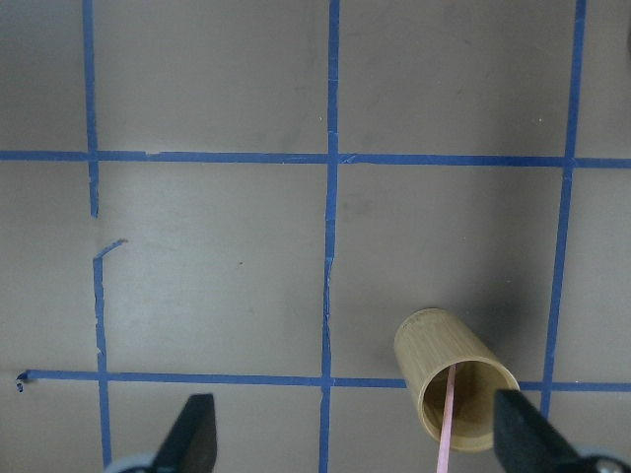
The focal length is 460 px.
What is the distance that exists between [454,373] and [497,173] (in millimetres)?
201

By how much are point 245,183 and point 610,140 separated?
14.50 inches

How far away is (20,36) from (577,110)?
0.557 m

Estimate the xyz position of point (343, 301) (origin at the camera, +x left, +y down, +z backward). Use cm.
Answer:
(-2.7, 6.8, -48.4)

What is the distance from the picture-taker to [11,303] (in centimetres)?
49.1

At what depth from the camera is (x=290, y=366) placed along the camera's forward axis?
496mm

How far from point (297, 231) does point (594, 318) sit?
325 millimetres

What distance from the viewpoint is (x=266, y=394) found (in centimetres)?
50.1

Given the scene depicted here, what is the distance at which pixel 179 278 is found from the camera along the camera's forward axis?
484mm

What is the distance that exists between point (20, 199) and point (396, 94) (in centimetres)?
40.1

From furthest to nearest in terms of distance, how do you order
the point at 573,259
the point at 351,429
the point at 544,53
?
the point at 351,429 > the point at 573,259 > the point at 544,53

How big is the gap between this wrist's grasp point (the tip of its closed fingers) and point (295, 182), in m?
0.329

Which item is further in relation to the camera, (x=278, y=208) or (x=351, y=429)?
(x=351, y=429)

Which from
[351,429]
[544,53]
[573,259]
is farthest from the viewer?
[351,429]

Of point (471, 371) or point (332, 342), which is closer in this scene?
point (471, 371)

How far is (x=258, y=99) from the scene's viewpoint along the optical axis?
456 millimetres

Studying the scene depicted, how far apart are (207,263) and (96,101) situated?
19.7 centimetres

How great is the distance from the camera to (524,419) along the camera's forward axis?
12.4 cm

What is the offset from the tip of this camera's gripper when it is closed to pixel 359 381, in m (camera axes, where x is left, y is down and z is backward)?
(-0.033, 0.100, -0.337)

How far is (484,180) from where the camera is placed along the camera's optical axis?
463 millimetres

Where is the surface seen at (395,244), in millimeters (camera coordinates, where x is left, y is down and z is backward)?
(-81, 9, -474)

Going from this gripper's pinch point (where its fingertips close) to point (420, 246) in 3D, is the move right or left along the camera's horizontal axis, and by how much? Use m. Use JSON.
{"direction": "right", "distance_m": 0.095}

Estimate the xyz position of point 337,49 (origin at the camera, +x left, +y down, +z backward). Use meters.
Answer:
(-0.020, -0.182, -0.447)

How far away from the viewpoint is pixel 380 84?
0.451 meters

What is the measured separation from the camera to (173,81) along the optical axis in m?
0.455

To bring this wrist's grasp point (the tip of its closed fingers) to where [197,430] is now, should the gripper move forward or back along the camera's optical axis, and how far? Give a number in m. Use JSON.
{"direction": "back", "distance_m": 0.035}

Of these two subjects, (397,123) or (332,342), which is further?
(332,342)
